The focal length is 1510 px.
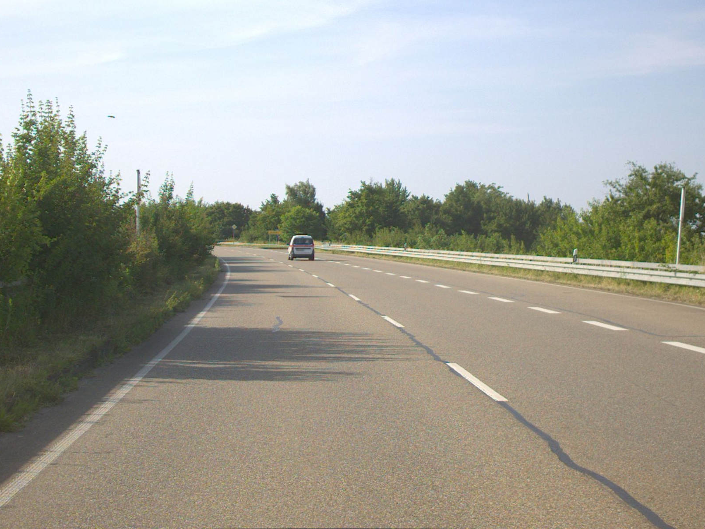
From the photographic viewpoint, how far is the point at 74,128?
72.7ft

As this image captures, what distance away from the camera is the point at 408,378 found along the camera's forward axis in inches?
647

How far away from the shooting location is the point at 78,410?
13.5 metres

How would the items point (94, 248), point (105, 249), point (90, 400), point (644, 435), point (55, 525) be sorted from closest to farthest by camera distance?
point (55, 525), point (644, 435), point (90, 400), point (94, 248), point (105, 249)

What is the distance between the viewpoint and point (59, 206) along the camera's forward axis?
20300 millimetres

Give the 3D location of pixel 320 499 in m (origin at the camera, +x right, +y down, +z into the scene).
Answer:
(-0.19, 1.37, 8.88)

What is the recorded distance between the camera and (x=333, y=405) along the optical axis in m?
13.8

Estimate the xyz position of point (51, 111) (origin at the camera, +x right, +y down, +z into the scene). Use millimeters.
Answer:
(-4107, -2080, 20541)

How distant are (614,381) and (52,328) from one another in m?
7.50

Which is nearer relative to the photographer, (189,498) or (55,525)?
(55,525)

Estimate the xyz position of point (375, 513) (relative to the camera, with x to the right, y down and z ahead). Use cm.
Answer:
(13, 138, 846)

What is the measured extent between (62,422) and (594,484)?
498 cm

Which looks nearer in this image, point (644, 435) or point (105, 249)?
point (644, 435)

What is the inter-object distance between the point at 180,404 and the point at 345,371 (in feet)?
12.0

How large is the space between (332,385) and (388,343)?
247 inches

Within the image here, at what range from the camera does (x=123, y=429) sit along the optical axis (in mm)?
12104

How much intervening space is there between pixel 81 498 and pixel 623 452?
13.3 ft

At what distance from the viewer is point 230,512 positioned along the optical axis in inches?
331

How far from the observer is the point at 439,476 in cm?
972

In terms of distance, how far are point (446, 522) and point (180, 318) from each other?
2038 cm

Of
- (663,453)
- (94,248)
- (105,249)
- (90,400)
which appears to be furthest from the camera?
(105,249)

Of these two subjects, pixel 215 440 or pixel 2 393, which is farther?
pixel 2 393

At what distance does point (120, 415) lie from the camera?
12936 mm
